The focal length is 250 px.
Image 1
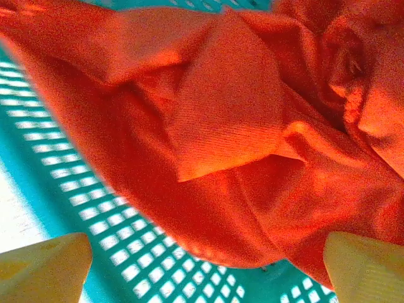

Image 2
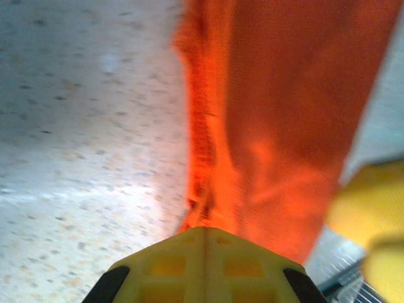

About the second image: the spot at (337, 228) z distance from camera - 4.1 in
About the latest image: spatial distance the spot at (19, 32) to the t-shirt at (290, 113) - 6.0 in
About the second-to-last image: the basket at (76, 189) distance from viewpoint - 5.9 in
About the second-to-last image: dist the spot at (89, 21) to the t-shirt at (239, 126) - 7.2 in
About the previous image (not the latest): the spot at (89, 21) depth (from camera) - 8.5 in
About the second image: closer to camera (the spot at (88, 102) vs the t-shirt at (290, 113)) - the spot at (88, 102)
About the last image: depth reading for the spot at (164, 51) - 4.5 in
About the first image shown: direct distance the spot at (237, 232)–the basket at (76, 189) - 4.1 in
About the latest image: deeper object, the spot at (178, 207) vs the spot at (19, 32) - the spot at (178, 207)
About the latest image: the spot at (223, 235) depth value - 3.2 in
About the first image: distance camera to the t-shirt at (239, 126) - 4.8 in
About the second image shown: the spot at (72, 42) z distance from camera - 3.7 in
